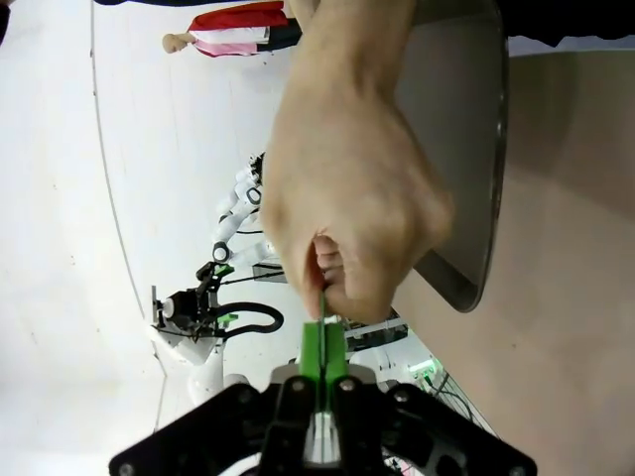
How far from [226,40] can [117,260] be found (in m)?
2.453

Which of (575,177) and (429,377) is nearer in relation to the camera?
(575,177)

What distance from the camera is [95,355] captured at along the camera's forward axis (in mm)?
3634

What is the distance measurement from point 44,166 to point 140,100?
1.287 m

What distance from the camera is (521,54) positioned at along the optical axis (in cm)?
35.4

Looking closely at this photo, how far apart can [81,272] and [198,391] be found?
3230 mm

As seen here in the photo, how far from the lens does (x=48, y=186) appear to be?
2906 mm

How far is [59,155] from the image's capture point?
282.4 centimetres

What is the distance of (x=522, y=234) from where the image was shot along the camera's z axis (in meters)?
0.430

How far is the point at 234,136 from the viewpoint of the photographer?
313.6 centimetres

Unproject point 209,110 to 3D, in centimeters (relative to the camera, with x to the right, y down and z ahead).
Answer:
(-99.3, -127.7, 300.2)

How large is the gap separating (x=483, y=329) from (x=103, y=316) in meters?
4.059

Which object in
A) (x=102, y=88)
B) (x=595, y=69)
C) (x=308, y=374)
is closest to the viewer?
(x=308, y=374)

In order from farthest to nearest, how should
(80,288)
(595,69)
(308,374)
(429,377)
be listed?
1. (80,288)
2. (429,377)
3. (595,69)
4. (308,374)

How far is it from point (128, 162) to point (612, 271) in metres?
3.554

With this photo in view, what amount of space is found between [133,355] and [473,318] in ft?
13.622

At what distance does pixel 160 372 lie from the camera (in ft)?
12.678

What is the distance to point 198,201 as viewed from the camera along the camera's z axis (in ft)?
10.759

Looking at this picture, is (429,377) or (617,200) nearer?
(617,200)

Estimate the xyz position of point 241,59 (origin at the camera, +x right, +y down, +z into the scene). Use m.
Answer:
(-0.697, -1.741, 2.883)

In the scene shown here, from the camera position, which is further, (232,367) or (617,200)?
(232,367)

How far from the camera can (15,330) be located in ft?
11.007

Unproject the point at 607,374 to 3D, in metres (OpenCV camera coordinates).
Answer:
(0.333, 0.144, 0.291)
